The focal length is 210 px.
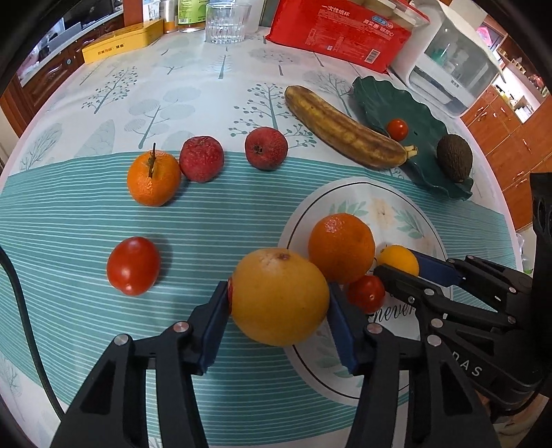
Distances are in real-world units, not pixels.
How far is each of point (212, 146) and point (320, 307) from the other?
0.124 meters

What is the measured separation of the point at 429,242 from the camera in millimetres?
181

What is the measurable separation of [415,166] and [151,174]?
23.8 cm

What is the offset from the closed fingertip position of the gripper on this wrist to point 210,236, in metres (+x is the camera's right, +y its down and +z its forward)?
(-0.043, -0.033, 0.008)

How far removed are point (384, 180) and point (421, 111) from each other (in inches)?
9.54

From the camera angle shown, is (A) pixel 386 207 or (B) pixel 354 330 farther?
(A) pixel 386 207

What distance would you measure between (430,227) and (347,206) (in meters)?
0.113

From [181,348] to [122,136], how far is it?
201mm

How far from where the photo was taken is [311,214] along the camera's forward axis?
0.161m

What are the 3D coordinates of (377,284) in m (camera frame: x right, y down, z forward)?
(0.069, 0.034, 0.127)

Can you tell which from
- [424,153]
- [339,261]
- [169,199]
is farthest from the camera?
[424,153]

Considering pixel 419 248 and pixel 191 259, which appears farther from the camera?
pixel 419 248

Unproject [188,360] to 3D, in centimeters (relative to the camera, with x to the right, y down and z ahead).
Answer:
(-3.1, 4.5, 6.1)

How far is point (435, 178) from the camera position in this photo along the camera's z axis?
21.0cm

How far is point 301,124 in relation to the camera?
0.653 feet

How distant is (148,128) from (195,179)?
0.094 metres

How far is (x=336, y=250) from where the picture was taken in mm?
117

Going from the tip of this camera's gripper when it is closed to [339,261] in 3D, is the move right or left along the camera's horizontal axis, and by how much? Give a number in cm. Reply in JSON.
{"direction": "right", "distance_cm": 3.7}

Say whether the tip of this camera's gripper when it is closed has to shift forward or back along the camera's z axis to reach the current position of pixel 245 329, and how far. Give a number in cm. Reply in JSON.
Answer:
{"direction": "back", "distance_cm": 3.7}

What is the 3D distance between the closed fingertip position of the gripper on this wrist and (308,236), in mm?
47

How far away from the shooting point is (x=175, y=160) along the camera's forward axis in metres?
0.127

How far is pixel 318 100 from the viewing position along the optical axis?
175 millimetres

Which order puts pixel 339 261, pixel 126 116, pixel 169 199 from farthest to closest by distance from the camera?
pixel 126 116, pixel 169 199, pixel 339 261

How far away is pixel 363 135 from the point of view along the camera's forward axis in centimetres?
16.4

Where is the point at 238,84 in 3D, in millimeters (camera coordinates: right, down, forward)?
(-43, -180, 208)

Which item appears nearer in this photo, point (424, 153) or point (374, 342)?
point (374, 342)

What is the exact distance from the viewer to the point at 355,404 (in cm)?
11.3
